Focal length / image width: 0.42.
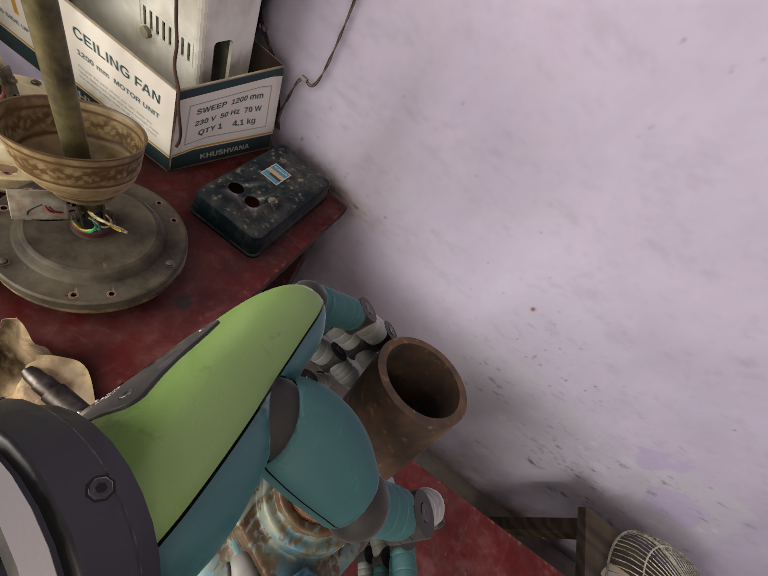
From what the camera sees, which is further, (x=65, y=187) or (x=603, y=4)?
(x=603, y=4)

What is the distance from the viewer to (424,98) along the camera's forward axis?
22.99 inches

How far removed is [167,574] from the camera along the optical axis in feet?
0.200

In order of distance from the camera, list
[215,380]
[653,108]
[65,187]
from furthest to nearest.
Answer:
[653,108] > [65,187] > [215,380]

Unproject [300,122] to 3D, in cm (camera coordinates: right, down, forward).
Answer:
(-17.4, -34.5, 71.6)

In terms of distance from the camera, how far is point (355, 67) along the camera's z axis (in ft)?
1.969

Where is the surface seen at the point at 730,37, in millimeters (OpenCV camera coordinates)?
(404, -292, 401)

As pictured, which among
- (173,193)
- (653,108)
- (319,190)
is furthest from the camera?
(319,190)

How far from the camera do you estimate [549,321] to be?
761 millimetres

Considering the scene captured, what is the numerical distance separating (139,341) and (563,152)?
687 millimetres

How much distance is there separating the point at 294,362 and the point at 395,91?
0.614 meters

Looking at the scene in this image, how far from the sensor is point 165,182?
23.80 inches

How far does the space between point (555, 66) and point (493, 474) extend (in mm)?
1333

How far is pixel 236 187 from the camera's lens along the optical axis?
0.673 metres

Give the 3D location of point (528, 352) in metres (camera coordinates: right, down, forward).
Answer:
(0.356, 0.159, 0.845)

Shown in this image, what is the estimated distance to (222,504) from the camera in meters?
0.069

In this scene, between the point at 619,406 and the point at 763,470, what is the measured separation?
309 millimetres

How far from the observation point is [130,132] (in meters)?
0.397

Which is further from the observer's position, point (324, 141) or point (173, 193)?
point (324, 141)

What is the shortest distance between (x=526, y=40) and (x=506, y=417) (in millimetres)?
953

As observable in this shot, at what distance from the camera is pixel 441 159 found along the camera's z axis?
637 mm

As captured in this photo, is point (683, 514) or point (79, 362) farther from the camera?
point (683, 514)

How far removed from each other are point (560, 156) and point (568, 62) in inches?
5.09
